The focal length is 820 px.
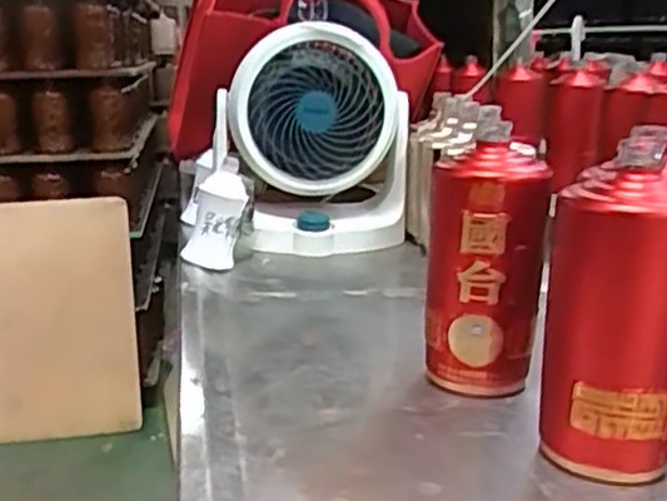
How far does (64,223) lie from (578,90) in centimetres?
116.9

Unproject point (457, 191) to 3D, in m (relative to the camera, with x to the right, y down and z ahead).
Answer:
(0.085, -0.041, 0.574)

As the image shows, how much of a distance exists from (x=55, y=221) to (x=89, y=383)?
391mm

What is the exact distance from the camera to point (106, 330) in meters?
1.886

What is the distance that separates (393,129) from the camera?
3.273 ft

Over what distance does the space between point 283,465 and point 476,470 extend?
0.116 metres

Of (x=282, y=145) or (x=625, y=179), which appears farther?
(x=282, y=145)

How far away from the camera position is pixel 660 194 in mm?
462

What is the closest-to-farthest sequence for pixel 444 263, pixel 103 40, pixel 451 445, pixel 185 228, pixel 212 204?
pixel 451 445
pixel 444 263
pixel 212 204
pixel 185 228
pixel 103 40

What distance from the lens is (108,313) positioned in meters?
1.880

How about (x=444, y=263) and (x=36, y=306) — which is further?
(x=36, y=306)

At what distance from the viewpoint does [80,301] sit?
1.867 metres

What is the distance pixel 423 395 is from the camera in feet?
1.962

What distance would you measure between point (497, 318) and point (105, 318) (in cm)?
145.5

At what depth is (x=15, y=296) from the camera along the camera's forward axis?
1856mm

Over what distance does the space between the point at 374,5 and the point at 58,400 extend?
1304 mm

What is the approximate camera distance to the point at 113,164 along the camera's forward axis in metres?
1.787

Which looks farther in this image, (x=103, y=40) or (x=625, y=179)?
(x=103, y=40)

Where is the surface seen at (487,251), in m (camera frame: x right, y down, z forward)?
(0.106, 0.001, 0.573)

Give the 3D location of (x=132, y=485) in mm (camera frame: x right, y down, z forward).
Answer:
(-439, 512, 1744)

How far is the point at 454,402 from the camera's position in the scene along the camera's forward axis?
593 millimetres

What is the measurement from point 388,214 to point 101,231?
3.302 feet

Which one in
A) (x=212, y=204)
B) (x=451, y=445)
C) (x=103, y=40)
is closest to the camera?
(x=451, y=445)
